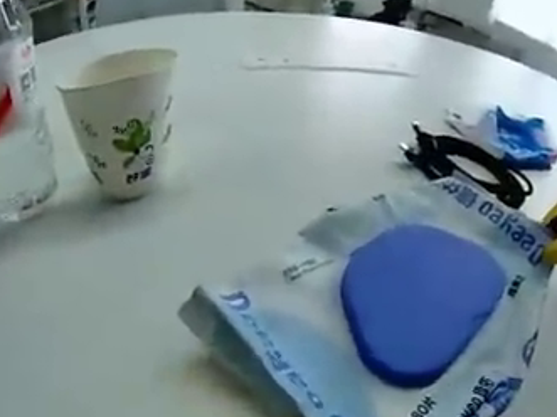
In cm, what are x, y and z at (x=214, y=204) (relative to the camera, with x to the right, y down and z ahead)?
(-3.9, -0.3, 21.5)

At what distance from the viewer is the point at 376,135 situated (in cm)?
31.5

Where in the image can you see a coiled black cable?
(470, 165)

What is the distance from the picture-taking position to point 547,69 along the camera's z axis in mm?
1824

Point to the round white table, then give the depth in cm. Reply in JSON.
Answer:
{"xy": [46, 358], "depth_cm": 12.6}

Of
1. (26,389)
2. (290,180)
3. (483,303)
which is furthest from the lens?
(290,180)

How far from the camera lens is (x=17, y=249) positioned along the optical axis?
17.6 cm

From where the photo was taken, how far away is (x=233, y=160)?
256 mm

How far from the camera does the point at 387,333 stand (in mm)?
140

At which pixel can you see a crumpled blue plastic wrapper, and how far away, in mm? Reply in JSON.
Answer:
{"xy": [514, 137], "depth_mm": 354}

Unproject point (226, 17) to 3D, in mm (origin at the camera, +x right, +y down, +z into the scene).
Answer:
(-138, -484, 797)

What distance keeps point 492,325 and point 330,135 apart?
203 millimetres

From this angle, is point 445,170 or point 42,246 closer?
point 42,246

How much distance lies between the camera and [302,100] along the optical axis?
0.36 metres

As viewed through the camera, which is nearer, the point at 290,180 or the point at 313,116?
the point at 290,180

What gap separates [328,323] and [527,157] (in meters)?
0.33

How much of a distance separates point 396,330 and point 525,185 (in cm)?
25.9

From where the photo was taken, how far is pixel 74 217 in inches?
7.85

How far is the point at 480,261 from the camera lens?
0.18 m

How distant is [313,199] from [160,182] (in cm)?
10.0
